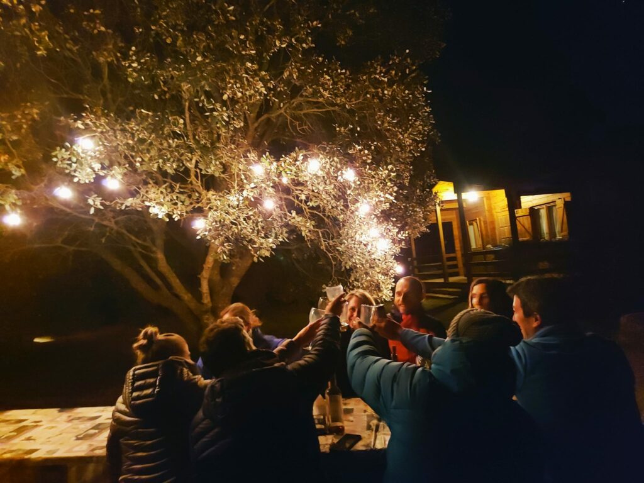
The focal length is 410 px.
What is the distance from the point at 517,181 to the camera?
451 inches

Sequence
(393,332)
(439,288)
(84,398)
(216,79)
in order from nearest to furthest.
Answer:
1. (393,332)
2. (216,79)
3. (84,398)
4. (439,288)

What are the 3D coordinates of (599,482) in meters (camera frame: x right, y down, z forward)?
(1.42, 1.23, 2.12)

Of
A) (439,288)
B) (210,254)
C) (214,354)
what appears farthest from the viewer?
(439,288)

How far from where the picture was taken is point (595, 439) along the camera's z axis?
83.4 inches

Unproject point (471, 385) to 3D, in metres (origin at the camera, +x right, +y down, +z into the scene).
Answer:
(0.66, 0.64, 1.83)

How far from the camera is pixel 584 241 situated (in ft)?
35.6

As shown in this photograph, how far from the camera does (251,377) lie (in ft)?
6.95

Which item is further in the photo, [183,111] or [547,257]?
[547,257]

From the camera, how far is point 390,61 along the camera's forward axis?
630 cm

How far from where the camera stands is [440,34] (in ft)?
22.9

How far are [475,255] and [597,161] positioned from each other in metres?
4.05

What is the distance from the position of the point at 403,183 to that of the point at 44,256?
382 inches

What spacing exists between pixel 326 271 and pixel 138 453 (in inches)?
290

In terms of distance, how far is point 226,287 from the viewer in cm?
728

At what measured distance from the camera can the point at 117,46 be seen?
17.2 feet

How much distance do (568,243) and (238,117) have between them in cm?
954

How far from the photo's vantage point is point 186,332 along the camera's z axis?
12141mm

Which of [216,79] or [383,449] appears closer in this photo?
[383,449]

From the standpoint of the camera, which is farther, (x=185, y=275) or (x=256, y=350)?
(x=185, y=275)

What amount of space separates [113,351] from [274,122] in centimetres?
929

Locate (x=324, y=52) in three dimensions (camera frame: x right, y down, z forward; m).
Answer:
(0.04, -3.09, 6.77)

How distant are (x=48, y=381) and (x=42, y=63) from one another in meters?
7.54
